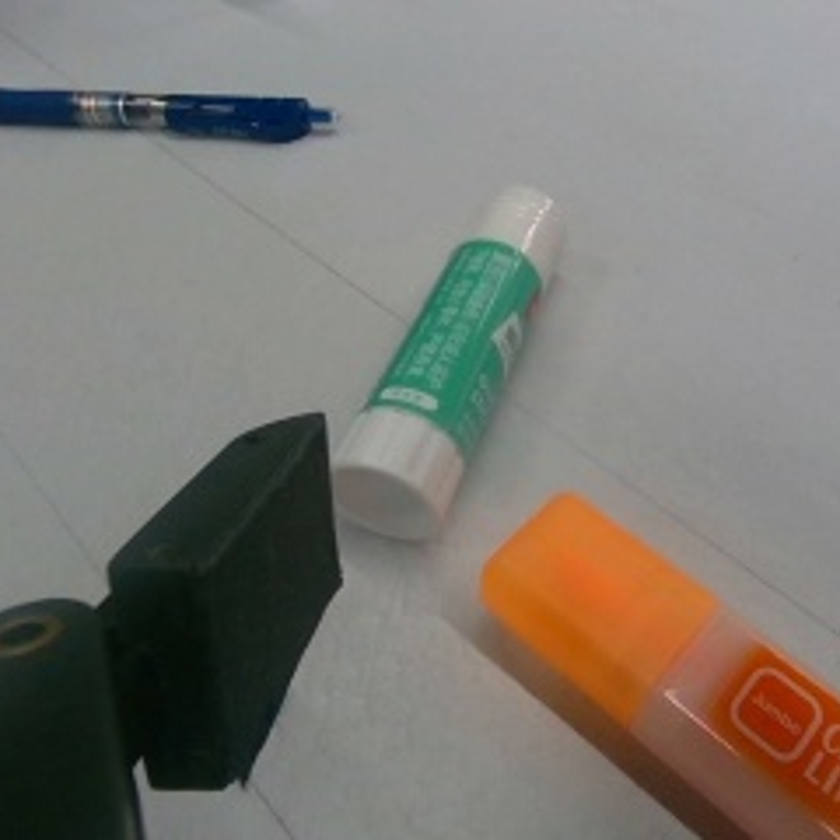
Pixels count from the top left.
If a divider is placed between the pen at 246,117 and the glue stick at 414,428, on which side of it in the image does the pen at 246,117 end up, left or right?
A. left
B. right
A
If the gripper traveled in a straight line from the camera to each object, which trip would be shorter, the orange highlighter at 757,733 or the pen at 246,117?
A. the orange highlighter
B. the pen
A
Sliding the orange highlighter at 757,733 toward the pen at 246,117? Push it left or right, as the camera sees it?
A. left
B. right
A
